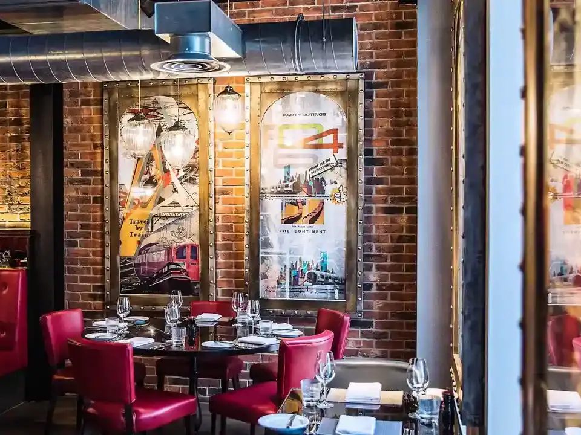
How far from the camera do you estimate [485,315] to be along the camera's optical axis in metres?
2.02

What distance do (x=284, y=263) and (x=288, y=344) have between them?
6.04 ft

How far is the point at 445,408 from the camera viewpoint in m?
2.83

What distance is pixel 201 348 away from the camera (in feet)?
13.9

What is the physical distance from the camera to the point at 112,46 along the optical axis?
4.71m

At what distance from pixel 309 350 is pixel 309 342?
0.04 m

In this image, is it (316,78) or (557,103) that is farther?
(316,78)

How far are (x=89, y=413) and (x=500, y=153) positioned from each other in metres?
2.90

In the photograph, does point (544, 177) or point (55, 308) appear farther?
point (55, 308)

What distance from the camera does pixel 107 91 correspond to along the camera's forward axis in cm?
593

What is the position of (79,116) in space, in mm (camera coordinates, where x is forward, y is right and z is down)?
(6030, -1821, -871)

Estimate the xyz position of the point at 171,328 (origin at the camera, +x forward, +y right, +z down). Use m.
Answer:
(4.59, -0.78, 0.73)

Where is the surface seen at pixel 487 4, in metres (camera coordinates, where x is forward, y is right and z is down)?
(2.09, 0.57, -0.62)

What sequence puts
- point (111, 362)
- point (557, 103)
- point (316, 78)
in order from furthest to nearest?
point (316, 78)
point (111, 362)
point (557, 103)

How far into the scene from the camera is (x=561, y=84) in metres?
1.15

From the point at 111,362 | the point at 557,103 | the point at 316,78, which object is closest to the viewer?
the point at 557,103

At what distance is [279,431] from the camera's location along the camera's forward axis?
2.52 meters

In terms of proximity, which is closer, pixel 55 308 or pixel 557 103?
pixel 557 103

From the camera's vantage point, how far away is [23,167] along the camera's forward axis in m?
6.43

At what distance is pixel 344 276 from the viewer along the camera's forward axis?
5614 mm

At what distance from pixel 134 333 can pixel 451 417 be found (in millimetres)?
2610

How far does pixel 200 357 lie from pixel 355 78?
2.44 m

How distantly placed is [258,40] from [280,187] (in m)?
1.41
